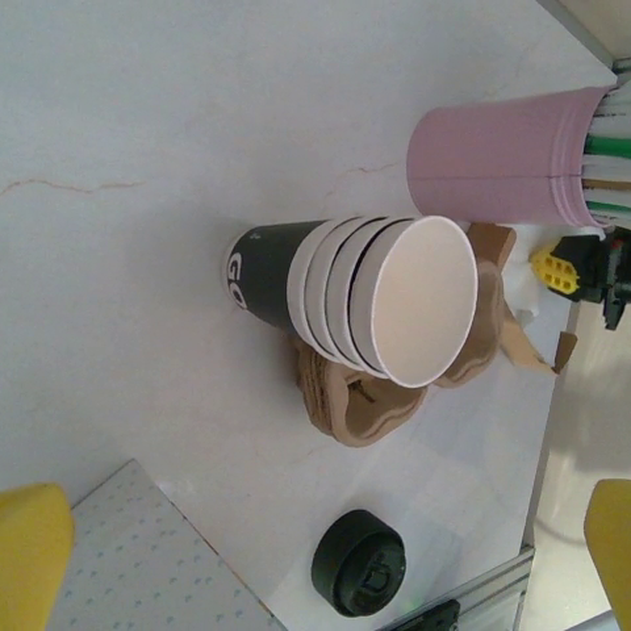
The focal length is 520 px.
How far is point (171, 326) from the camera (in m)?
0.347
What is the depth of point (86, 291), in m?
0.307
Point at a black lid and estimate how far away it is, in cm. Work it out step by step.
Pixel: (360, 558)
Edges: (325, 599), (393, 531)
Size in the image = sqrt((393 - 325)^2 + (599 - 531)^2) = 96 px
Physical size ≈ 8.6 cm
Distance = focal length * physical size / size in the image = 520 * 8.6 / 96 = 46.6 cm
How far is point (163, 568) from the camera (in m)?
0.262
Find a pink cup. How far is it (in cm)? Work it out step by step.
Pixel: (492, 163)
Edges: (504, 223), (508, 102)
Size in the image = sqrt((508 - 504)^2 + (223 - 102)^2) = 121 px
Physical size ≈ 9.6 cm
Distance = focal length * physical size / size in the image = 520 * 9.6 / 121 = 41.3 cm
